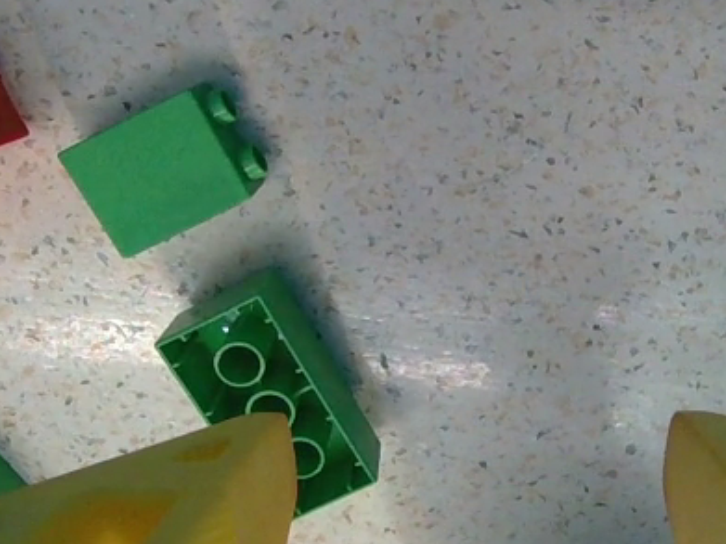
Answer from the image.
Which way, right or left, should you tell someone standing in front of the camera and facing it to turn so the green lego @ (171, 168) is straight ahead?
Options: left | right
right
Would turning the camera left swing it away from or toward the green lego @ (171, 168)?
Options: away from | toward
toward
